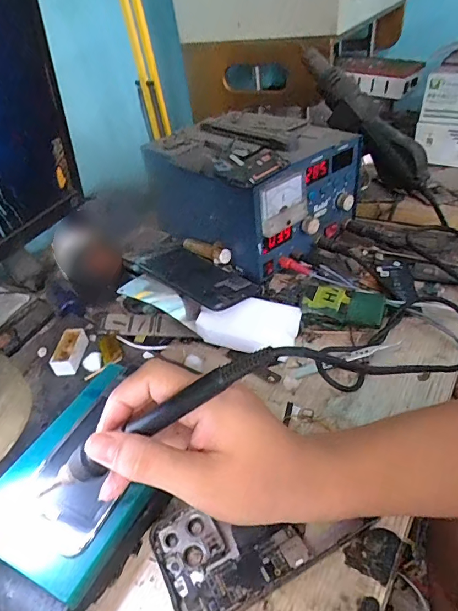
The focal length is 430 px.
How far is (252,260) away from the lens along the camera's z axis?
51.1 cm

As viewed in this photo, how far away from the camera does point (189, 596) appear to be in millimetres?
277

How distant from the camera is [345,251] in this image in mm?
533

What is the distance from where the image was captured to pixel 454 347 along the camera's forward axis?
0.410m

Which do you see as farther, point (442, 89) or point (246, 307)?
point (442, 89)

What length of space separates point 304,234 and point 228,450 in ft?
1.150

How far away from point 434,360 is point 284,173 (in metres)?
0.239

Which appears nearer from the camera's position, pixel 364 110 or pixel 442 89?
pixel 442 89

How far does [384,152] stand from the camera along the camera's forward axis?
681 millimetres

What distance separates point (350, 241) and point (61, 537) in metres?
0.443

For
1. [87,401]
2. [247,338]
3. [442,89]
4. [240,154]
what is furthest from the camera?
[442,89]

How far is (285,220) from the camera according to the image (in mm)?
485

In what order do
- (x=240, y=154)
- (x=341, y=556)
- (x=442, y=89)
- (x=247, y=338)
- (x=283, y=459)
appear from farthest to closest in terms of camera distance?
(x=442, y=89), (x=240, y=154), (x=247, y=338), (x=341, y=556), (x=283, y=459)

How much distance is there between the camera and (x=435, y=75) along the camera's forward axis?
0.691 meters

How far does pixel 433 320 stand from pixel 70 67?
77.0 cm

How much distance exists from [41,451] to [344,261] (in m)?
0.386

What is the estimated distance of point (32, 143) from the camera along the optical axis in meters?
0.517

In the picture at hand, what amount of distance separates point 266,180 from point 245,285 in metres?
0.114

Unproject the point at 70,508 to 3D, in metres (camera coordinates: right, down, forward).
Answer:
(-0.109, 0.140, 0.295)

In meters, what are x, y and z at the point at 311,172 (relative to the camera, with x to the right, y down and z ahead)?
(0.095, -0.153, 0.490)

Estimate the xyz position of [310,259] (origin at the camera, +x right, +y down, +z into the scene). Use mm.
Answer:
(100, -57, 526)

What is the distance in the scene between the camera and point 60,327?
479 mm

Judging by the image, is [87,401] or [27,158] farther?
[27,158]
